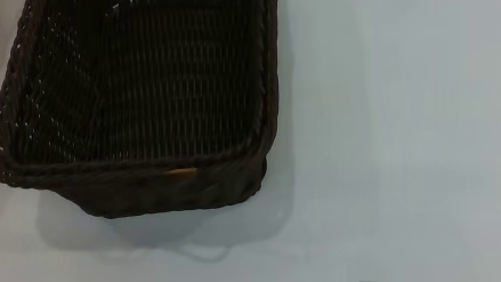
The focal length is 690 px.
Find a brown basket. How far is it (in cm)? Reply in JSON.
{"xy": [136, 107], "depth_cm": 58.1}
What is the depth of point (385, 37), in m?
0.617
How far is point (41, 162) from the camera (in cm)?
48.9
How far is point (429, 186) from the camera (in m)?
0.534
